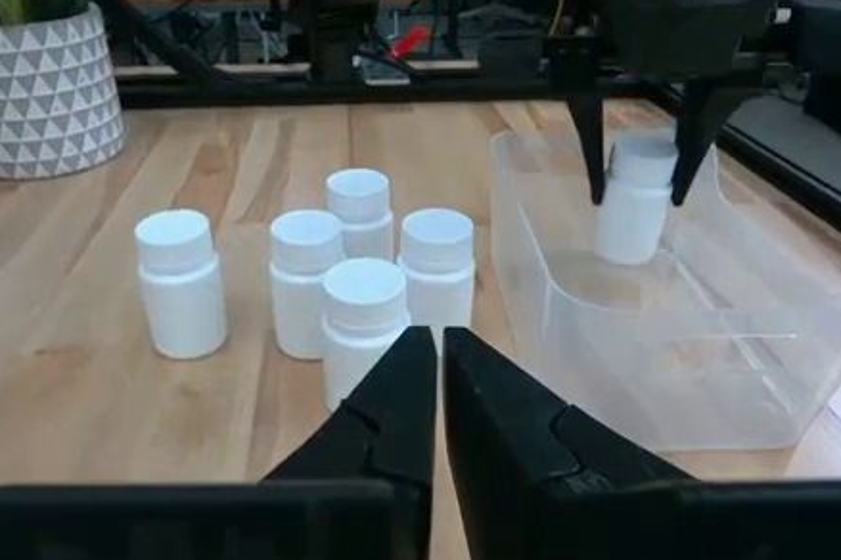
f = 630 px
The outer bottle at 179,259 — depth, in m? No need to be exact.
0.30 m.
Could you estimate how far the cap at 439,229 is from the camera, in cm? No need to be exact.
31 cm.
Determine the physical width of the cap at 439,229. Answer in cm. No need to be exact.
3 cm.
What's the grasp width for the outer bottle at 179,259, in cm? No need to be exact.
4 cm.
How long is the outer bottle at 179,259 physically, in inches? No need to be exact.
3 in.
